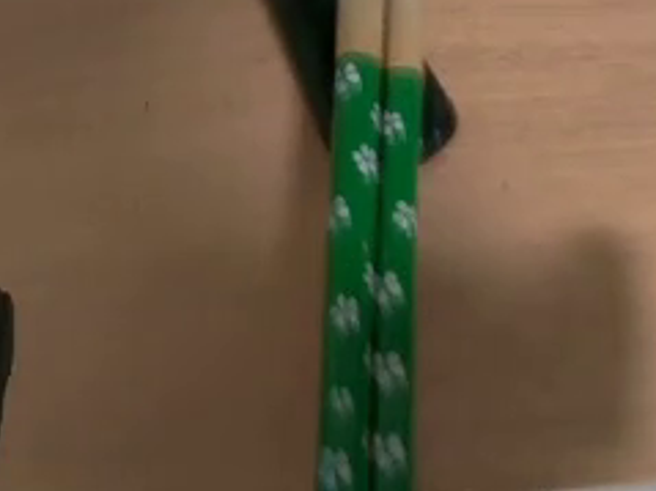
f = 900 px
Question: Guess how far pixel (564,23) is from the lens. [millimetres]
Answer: 189 mm

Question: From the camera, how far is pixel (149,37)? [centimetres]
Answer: 19.0 cm

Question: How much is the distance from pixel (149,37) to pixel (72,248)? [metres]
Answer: 0.048 m

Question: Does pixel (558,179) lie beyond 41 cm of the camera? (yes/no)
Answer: no

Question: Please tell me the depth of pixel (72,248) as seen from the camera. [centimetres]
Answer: 17.5 cm

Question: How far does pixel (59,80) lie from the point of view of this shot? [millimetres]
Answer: 185 mm

